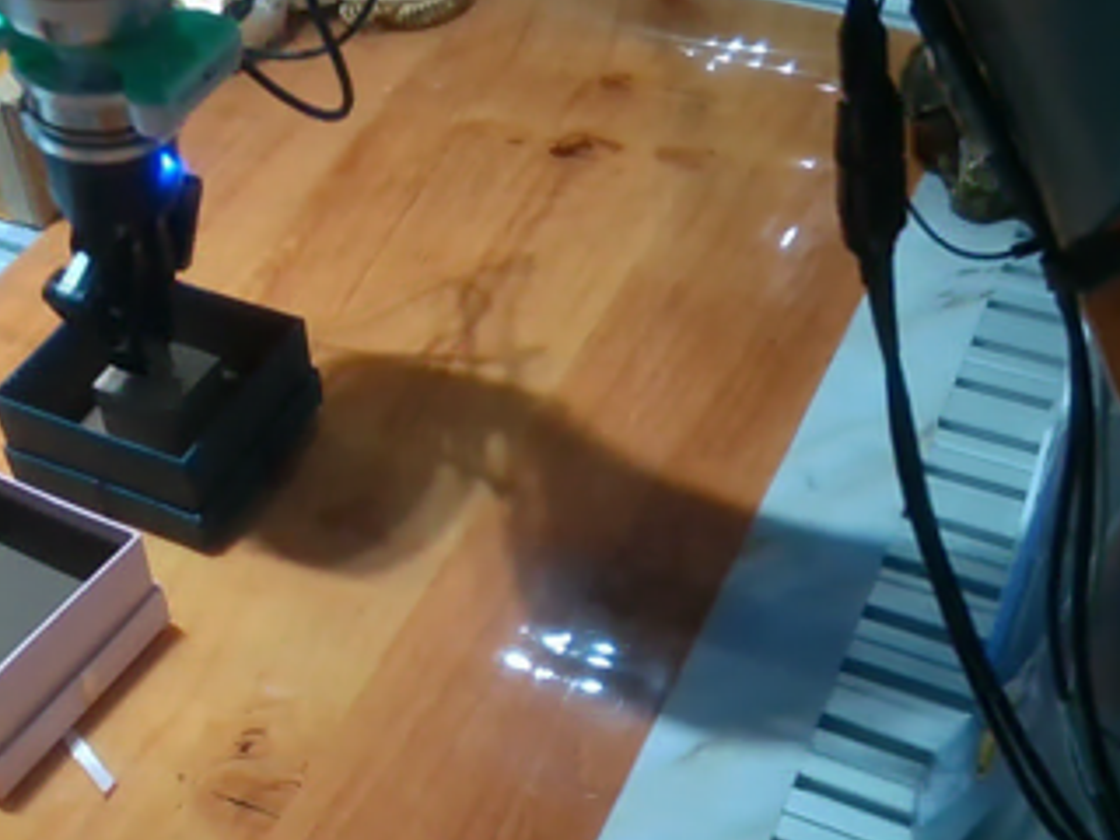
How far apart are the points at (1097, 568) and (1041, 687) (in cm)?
5.8
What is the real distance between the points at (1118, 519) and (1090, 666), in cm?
6.6
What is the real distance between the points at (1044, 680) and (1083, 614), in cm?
3.5
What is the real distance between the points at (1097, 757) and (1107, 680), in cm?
3.5
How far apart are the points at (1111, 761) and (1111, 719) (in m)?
0.019
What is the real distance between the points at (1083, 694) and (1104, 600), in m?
0.041
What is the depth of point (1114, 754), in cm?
68.0
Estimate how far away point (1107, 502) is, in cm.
70.6
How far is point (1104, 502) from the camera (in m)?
0.708
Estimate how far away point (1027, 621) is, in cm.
73.6
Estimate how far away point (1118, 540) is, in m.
0.692
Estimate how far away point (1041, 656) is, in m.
0.714
